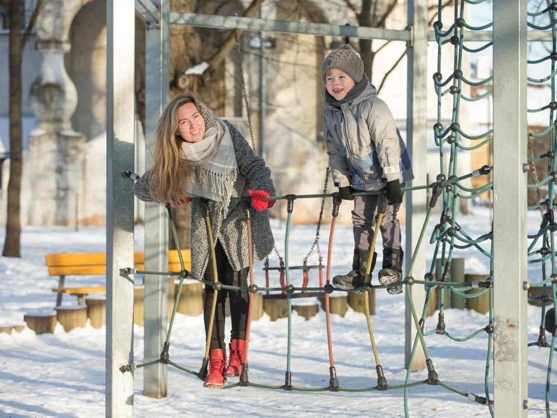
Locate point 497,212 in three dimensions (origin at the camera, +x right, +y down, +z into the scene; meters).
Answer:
(0.92, 0.01, 6.67)

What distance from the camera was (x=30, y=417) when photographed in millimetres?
10089

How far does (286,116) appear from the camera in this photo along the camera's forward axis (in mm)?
43812

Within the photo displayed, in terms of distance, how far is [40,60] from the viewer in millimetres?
46859

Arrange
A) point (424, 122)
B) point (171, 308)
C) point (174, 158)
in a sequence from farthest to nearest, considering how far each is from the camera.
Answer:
point (171, 308) > point (424, 122) > point (174, 158)

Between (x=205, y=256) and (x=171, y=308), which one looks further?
(x=171, y=308)

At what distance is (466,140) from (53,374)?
36.0m

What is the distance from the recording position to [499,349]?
6682mm

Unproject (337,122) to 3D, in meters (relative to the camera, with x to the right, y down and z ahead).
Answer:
(0.34, -0.49, 9.01)

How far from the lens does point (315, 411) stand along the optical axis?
34.0 ft

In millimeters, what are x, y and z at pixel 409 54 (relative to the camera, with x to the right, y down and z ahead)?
(1053, -1238, 12693)

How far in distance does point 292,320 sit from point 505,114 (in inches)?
409

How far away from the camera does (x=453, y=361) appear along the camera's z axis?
1315 cm

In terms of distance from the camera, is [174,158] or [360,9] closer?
[174,158]

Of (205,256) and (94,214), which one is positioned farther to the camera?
(94,214)

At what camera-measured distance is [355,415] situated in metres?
9.99

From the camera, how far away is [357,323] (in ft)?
55.5

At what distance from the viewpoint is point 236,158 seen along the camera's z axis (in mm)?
9008

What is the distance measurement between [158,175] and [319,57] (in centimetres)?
3502

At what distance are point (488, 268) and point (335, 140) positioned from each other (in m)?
13.9

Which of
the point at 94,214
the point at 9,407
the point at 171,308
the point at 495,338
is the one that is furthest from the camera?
the point at 94,214

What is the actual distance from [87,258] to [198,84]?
338cm

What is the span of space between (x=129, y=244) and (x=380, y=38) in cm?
478
